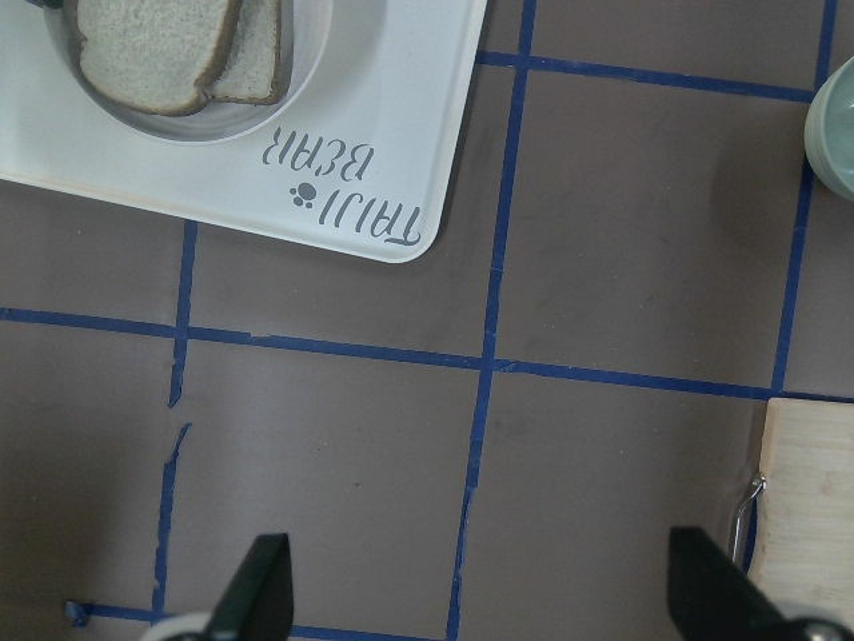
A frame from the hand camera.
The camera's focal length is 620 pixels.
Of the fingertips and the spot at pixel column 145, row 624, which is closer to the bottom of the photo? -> The spot at pixel column 145, row 624 is closer to the bottom edge than the fingertips.
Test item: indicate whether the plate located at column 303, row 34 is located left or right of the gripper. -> Left, I think.
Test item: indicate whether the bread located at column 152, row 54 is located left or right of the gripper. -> Left, I think.
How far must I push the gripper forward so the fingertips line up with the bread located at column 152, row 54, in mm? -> Approx. 299 mm.
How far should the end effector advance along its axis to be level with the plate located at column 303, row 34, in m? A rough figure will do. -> 0.34 m along the approach axis.
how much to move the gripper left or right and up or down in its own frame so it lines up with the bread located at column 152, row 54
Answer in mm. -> Shift 207 mm left and 213 mm up.
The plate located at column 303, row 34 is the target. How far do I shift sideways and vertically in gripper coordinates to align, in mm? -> Go 110 mm left and 241 mm up.
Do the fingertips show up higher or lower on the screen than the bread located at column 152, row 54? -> In the picture, the fingertips appear lower than the bread located at column 152, row 54.
